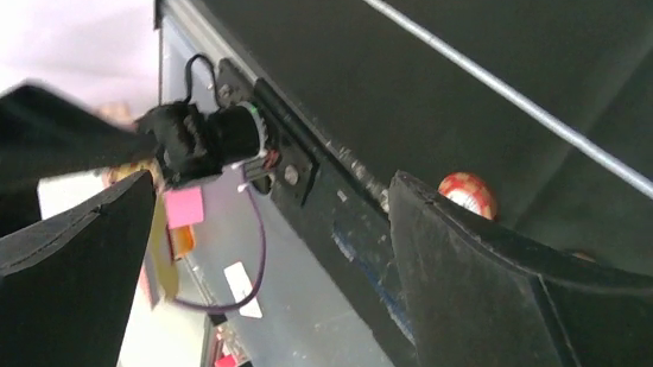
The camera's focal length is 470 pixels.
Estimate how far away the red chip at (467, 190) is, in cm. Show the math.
True size ≈ 3.5 cm
Endpoints: (444, 179), (495, 204)
Size in the image = sqrt((495 - 444)^2 + (204 - 179)^2) = 57 px
Distance = focal length * true size / size in the image = 470 * 3.5 / 57 = 28.9 cm
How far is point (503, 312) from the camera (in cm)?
7.3
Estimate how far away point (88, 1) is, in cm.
65.8
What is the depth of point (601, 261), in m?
0.243
